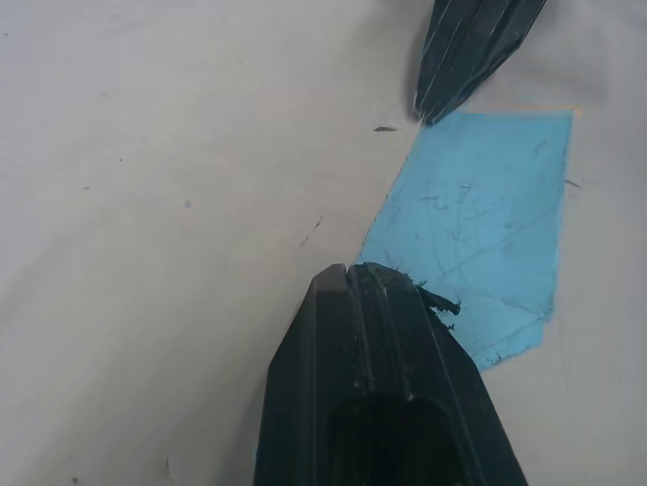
Measure how far the spot at pixel x=391, y=297 and the spot at pixel x=276, y=261 are from each other.
A) 4.2cm
B) 2.4cm
-> A) 4.2cm
Figure out whether the spot at pixel x=391, y=297 or the spot at pixel x=465, y=100 is nearer the camera.
A) the spot at pixel x=391, y=297
B) the spot at pixel x=465, y=100
-> A) the spot at pixel x=391, y=297
Given the spot at pixel x=497, y=85 and the spot at pixel x=485, y=273, return the one farther from the camera.
A) the spot at pixel x=485, y=273
B) the spot at pixel x=497, y=85
-> B) the spot at pixel x=497, y=85
Checking: how far is the spot at pixel x=276, y=261 from my camera right now?
A) 10.4cm
B) 15.0cm
-> A) 10.4cm
From the spot at pixel x=465, y=100, how far is the spot at pixel x=485, y=273?
A) 8.6cm
B) 5.9cm
C) 12.5cm
D) 4.1cm
-> B) 5.9cm
Please tell me the depth of the spot at pixel x=204, y=184 as seen from the camera.
A) 11.6cm
B) 7.9cm
-> A) 11.6cm
Tell me the distance from the camera to the spot at pixel x=250, y=262.
A) 3.1cm
B) 5.7cm
C) 1.7cm
D) 10.3cm
-> D) 10.3cm
So how far is the spot at pixel x=250, y=262 from the spot at pixel x=204, y=184?
A) 5.6cm
B) 3.0cm
C) 1.6cm
D) 10.7cm
-> B) 3.0cm
